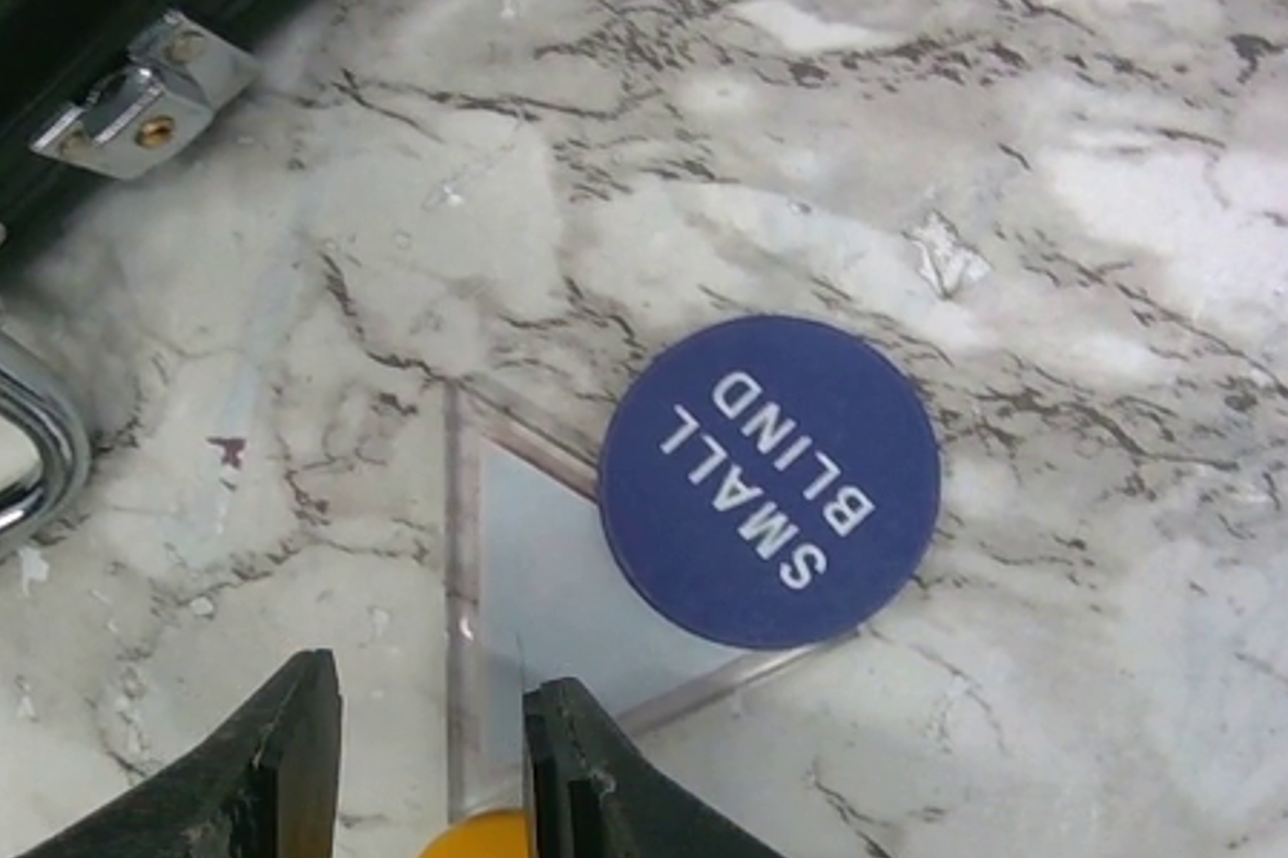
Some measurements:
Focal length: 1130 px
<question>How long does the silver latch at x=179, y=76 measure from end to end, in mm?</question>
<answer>About 27 millimeters.</answer>
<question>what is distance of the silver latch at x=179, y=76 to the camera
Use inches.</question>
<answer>Estimated at 6.1 inches.</answer>
